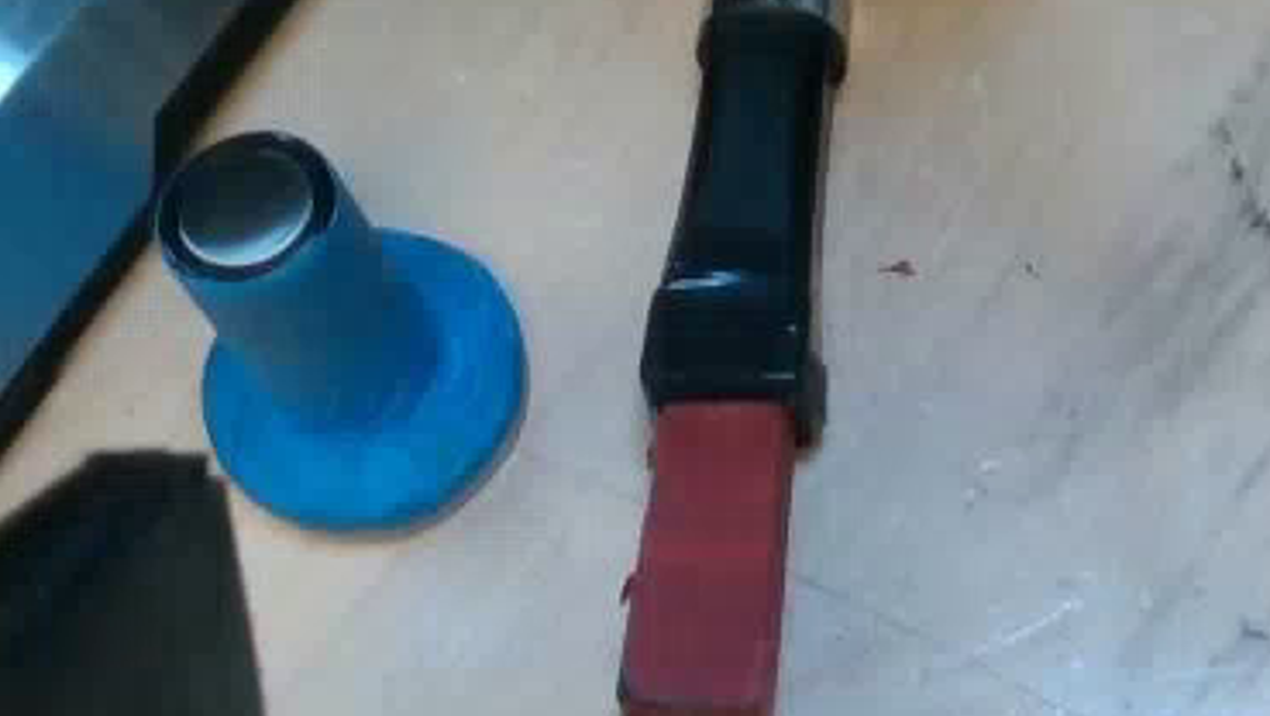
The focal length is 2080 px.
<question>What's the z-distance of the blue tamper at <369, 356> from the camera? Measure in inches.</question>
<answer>I'd estimate 12.3 in.</answer>
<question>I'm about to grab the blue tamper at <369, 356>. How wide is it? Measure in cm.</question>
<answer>Just about 4.7 cm.</answer>
